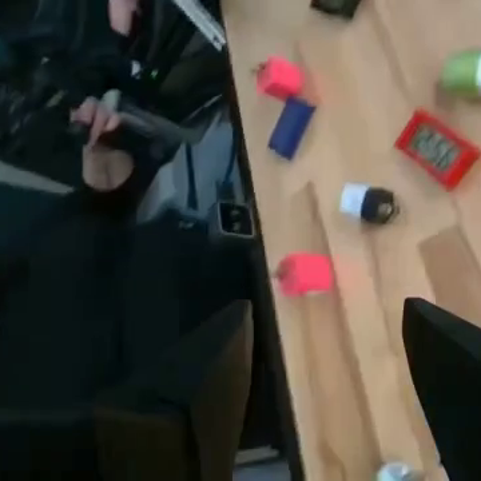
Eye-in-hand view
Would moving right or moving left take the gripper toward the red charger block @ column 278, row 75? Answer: Left.
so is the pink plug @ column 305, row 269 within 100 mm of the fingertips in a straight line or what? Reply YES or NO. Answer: NO.
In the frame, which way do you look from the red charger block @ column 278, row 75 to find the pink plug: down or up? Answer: Down.
